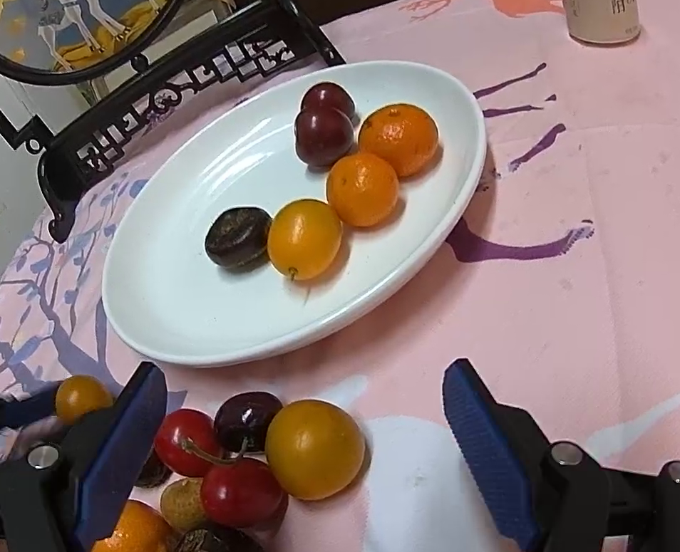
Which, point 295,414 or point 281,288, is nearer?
point 295,414

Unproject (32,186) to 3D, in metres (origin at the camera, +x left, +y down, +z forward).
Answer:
(0.994, -0.282, 1.146)

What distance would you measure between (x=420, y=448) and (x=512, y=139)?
178 mm

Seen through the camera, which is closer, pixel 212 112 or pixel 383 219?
pixel 383 219

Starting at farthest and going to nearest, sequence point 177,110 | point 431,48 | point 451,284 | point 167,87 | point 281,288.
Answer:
point 177,110, point 167,87, point 431,48, point 281,288, point 451,284

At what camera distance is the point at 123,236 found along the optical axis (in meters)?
0.289

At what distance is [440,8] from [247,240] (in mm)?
367

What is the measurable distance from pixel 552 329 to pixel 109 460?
0.507ft

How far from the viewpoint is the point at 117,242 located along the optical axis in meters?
0.283

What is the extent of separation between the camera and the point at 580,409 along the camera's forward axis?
133 mm

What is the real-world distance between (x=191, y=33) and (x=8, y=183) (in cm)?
74.9

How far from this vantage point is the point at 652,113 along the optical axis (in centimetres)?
19.6

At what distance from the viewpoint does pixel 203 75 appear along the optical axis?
0.439m

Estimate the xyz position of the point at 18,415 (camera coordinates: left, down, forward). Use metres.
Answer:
(0.190, 0.088, 0.201)

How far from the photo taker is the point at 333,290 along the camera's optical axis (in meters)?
0.211

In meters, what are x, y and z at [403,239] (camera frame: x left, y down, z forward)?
(-0.031, -0.017, 0.212)

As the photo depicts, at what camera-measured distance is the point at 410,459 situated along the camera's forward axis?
0.151 metres

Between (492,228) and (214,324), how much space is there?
0.500ft

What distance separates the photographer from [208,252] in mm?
241

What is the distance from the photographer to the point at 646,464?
109 millimetres

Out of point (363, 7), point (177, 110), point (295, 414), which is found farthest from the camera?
point (363, 7)

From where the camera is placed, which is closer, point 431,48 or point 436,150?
point 436,150

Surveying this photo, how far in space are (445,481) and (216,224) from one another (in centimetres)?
18.6
